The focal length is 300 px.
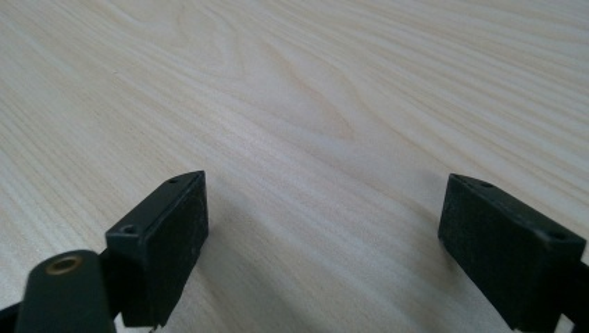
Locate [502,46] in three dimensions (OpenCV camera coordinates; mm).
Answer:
(104, -60, 150)

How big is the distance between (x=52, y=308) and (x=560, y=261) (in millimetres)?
89

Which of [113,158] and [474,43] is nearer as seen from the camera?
[113,158]

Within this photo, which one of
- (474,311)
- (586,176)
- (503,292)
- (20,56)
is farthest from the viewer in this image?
(20,56)

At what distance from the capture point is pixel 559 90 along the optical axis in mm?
136

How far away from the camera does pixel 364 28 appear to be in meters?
0.156

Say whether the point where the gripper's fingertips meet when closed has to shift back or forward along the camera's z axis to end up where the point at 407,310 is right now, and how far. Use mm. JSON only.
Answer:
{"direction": "back", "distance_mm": 21}

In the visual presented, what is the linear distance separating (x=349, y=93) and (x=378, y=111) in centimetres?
1.5

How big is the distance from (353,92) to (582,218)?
0.096m

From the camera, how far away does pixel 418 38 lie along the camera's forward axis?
152 millimetres

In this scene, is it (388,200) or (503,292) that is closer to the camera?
(503,292)

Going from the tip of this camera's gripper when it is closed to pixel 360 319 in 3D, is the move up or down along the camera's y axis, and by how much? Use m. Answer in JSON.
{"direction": "down", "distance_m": 0.040}

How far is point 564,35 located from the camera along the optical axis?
0.154m

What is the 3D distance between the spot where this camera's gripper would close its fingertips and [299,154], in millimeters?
14

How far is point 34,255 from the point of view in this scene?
0.100 m

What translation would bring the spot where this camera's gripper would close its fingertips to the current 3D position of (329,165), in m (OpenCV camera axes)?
(0.005, -0.007, 0.004)

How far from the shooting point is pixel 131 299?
0.061 m

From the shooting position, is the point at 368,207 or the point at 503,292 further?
the point at 368,207

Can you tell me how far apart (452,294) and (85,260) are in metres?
0.099

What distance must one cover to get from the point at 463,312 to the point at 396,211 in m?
0.036

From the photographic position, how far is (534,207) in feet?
0.358

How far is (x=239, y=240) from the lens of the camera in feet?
0.336

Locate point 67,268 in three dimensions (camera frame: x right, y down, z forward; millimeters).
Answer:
(-42, 19, 55)

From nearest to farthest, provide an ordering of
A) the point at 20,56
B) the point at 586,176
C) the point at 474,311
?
the point at 474,311 → the point at 586,176 → the point at 20,56

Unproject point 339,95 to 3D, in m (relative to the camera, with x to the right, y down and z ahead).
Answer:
(0.020, -0.032, 0.134)

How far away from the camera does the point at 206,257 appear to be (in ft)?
0.328

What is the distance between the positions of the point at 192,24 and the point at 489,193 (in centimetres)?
15.4
